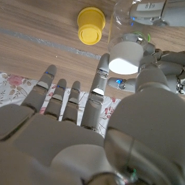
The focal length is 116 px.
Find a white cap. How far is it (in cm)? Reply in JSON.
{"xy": [124, 58], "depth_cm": 12.8}
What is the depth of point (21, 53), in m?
0.349
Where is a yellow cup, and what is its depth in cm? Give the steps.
Location: (91, 26)
Opposite edges: (78, 26), (104, 26)
Apparent size = 104 - 78 = 26 px
Physical size: about 4.8 cm
Depth = focal length * physical size / apparent size = 116 * 4.8 / 26 = 21.4 cm
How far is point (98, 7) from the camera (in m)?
0.202
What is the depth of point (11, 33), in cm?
28.3
